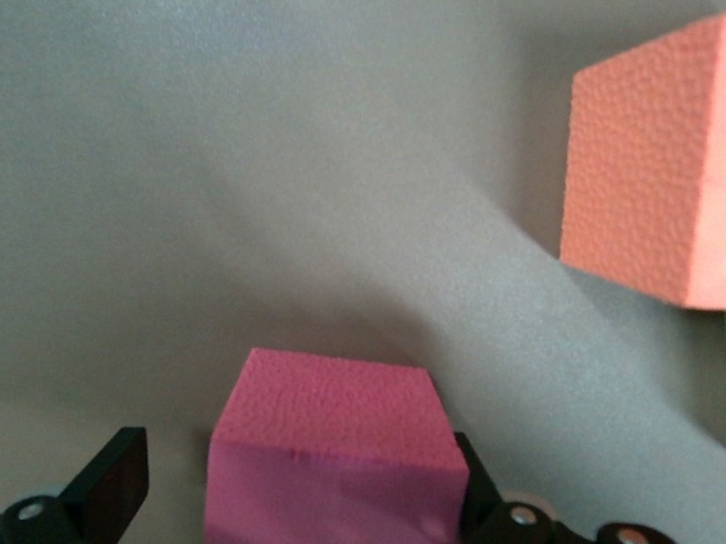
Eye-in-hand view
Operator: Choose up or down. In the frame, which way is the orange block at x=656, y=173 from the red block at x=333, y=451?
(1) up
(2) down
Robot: 1
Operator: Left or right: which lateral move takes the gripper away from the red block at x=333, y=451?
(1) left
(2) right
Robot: 1
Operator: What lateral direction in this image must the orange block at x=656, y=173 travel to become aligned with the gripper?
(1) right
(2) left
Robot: 2
